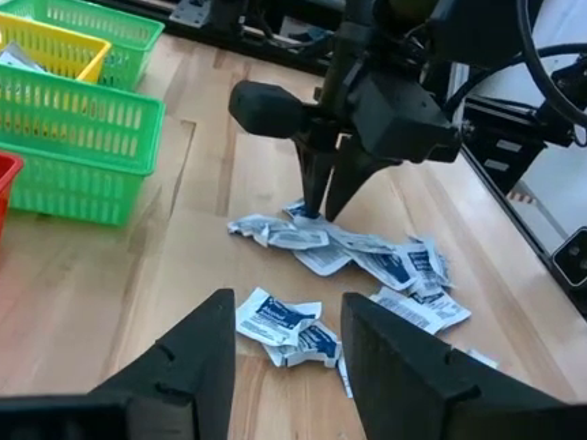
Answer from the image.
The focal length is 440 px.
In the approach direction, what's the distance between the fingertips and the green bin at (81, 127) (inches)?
11.0 inches
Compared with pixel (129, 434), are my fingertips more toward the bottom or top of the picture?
top
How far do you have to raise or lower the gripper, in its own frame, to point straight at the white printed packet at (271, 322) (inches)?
3.8 inches down
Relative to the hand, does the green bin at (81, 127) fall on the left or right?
left
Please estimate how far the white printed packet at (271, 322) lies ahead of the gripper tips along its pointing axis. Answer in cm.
15.1 centimetres
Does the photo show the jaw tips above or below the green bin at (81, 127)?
below
